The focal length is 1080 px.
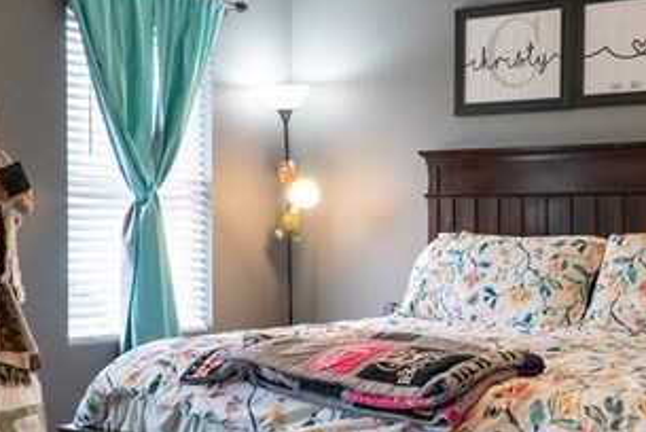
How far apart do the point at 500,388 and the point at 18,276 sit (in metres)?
2.21

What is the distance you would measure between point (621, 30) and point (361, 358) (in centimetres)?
243

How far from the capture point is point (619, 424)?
245 centimetres

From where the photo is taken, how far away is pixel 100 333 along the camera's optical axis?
4840 millimetres

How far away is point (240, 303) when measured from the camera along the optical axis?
5500 mm

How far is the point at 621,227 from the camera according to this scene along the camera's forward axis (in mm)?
4566

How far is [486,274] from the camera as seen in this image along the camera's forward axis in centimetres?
439

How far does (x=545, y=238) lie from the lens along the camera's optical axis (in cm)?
455

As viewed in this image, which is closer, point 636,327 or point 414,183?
point 636,327

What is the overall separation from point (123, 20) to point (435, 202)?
1.66 meters

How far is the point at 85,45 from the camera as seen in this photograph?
15.1 feet

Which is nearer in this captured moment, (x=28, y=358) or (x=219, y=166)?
(x=28, y=358)

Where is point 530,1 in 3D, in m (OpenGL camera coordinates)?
(0.95, 0.98, -4.95)

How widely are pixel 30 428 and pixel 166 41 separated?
1.90 metres

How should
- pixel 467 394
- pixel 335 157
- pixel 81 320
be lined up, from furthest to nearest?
pixel 335 157, pixel 81 320, pixel 467 394

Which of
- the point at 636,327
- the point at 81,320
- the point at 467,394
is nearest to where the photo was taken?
the point at 467,394

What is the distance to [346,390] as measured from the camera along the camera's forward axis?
2.87 meters

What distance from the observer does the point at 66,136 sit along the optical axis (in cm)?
465

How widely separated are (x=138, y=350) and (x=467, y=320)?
141cm

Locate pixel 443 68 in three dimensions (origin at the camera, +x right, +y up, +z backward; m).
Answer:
(0.59, 0.72, -5.25)

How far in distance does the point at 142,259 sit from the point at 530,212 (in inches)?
68.9

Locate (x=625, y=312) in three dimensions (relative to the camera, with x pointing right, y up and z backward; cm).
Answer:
(113, -36, -398)

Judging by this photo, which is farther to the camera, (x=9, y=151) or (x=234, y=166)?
(x=234, y=166)
